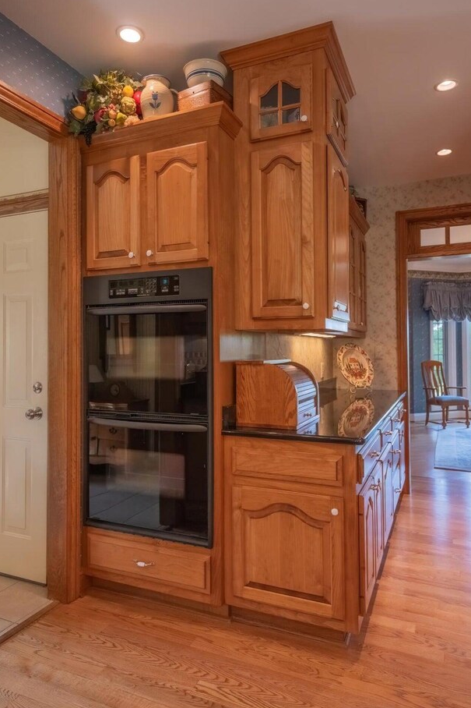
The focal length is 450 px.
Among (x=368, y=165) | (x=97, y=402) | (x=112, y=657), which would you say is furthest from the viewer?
(x=368, y=165)

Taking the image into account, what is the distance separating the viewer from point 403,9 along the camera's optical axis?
195cm

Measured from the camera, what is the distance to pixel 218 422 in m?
2.09

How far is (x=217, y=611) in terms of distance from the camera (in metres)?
2.15

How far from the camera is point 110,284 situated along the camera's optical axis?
229 cm

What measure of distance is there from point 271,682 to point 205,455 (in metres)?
0.90

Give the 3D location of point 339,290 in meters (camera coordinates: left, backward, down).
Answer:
(-0.54, -2.35, -0.33)

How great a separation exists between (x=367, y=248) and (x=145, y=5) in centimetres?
277

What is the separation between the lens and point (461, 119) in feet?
9.56

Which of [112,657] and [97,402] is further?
[97,402]

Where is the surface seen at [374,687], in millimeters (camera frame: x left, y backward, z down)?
(-519, -1719, 1246)

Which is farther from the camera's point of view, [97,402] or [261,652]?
[97,402]

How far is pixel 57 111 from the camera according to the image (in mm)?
2200

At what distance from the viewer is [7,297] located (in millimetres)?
2558

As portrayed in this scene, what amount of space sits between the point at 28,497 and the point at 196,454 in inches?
42.1

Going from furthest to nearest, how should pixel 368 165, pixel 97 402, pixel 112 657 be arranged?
pixel 368 165
pixel 97 402
pixel 112 657

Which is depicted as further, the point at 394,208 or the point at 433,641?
the point at 394,208

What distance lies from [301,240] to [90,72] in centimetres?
146

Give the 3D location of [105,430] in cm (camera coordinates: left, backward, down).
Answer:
(67, -233, 39)

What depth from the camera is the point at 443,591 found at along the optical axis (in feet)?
7.89

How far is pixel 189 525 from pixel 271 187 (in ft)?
5.43

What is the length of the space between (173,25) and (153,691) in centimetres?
275

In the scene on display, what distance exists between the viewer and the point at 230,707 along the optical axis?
1.62 meters
